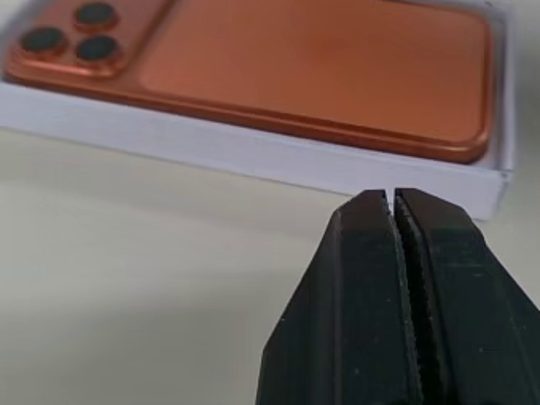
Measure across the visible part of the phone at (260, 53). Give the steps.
Physical size ≈ 15.3 cm
Edges: (32, 18), (494, 90)
Apparent size = √((494 - 32)² + (90 - 18)²) = 468 px
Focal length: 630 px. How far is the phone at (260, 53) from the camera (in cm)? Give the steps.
Depth = focal length · physical size / apparent size = 630 · 15.3 / 468 = 20.6 cm
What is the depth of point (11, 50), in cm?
19.7
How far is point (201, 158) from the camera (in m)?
0.196
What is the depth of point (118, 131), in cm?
19.5
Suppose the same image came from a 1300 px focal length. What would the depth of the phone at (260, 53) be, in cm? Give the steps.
Depth = focal length · physical size / apparent size = 1300 · 15.3 / 468 = 42.5 cm
